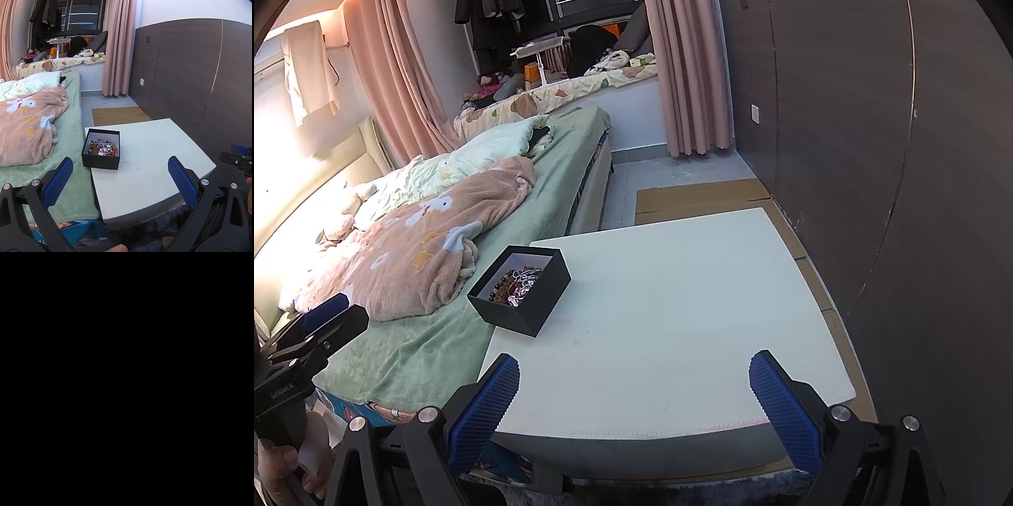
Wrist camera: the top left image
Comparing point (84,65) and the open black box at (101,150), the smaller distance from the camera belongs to the open black box at (101,150).
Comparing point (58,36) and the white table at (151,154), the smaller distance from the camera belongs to the white table at (151,154).
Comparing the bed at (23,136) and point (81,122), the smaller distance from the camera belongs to the bed at (23,136).
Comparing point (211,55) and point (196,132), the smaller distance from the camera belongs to point (211,55).
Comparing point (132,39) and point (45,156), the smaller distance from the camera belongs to point (45,156).
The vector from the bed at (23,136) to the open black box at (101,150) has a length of 0.271m.
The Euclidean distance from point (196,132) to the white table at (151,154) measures 0.647m.
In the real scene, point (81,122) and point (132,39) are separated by 1.674m, point to point.
